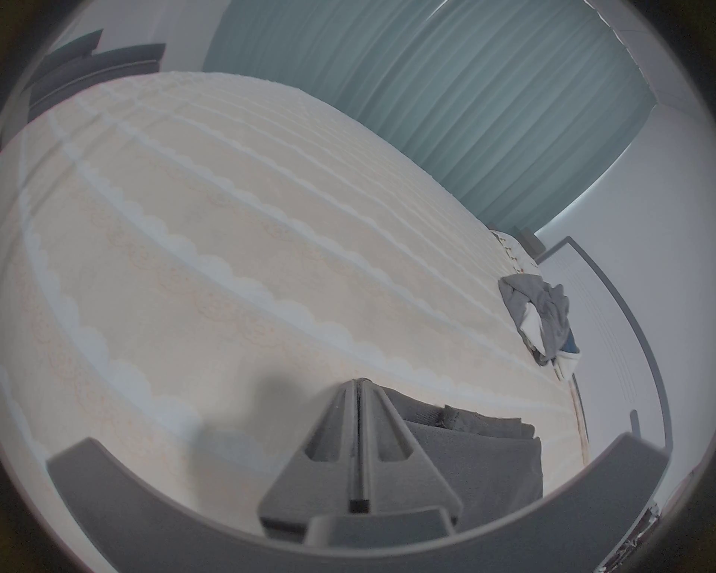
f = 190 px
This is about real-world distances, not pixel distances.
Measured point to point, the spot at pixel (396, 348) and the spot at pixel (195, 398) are 12.9 cm apart.
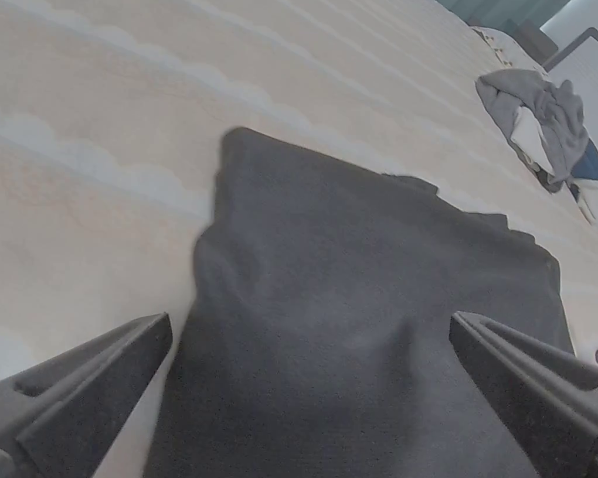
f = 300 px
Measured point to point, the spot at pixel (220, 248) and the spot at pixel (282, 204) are 3.1 cm apart.
